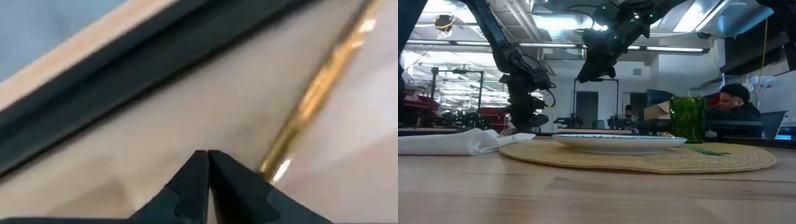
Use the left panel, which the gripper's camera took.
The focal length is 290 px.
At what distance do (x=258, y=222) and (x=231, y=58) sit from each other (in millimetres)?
63

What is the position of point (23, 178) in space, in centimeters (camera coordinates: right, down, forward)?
(-7.3, 2.8, 11.5)

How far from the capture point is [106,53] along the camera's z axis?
9.8 cm

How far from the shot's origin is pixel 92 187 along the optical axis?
11.0cm

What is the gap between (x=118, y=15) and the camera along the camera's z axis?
0.321ft

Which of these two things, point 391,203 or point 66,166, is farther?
point 66,166

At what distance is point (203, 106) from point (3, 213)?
95 millimetres

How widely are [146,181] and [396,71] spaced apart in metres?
0.09

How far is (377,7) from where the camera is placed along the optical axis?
0.10m

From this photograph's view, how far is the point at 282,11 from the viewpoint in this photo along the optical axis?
10.6 centimetres

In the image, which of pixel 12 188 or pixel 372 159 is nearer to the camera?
pixel 372 159

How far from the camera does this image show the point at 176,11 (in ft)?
0.31

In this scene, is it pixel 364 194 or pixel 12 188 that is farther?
pixel 12 188

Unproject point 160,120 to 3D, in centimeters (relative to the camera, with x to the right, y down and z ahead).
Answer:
(-1.5, 0.3, 10.9)

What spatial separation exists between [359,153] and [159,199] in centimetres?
6.6

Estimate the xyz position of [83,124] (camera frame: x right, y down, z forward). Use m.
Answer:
(-0.045, 0.005, 0.110)

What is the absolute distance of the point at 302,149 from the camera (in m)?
0.10

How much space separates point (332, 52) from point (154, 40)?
0.201 feet

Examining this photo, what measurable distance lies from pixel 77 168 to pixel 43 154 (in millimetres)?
17

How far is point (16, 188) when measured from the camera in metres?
0.12

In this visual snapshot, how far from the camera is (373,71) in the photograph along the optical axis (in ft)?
0.32
